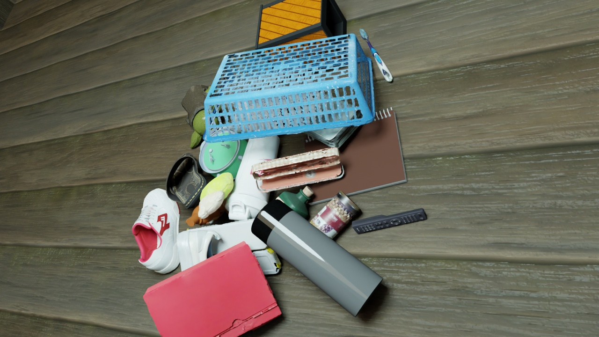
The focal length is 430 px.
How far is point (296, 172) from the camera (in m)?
0.859
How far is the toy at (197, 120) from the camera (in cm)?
116.2
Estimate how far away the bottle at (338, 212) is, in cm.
84.6
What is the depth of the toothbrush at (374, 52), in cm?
99.1
